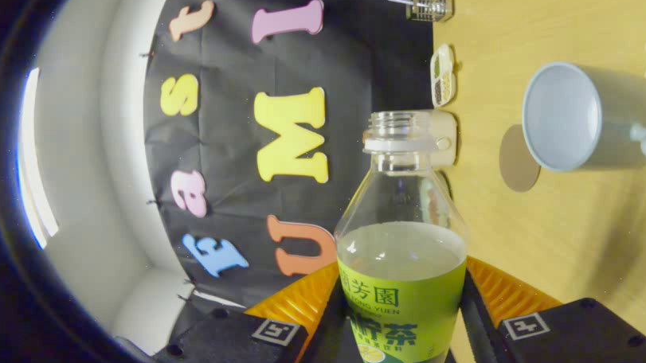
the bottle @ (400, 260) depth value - 9.9 cm
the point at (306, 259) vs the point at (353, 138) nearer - The point at (353, 138)
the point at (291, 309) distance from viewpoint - 10.0 cm
